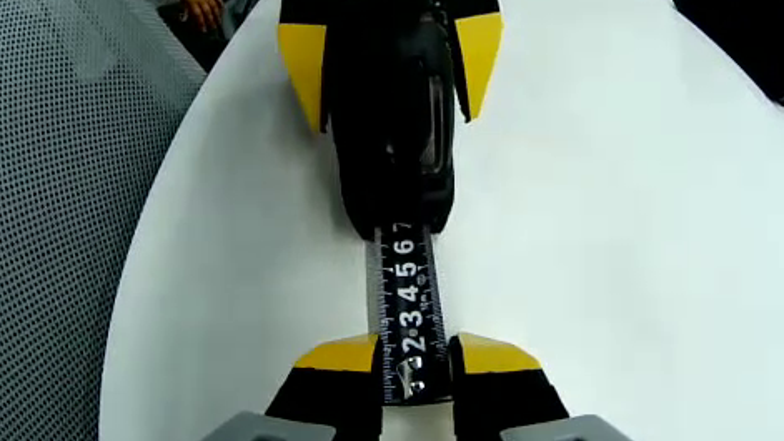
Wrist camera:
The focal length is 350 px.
To grasp the black tape measure at x=411, y=310, the gripper must open about 0.022 meters.
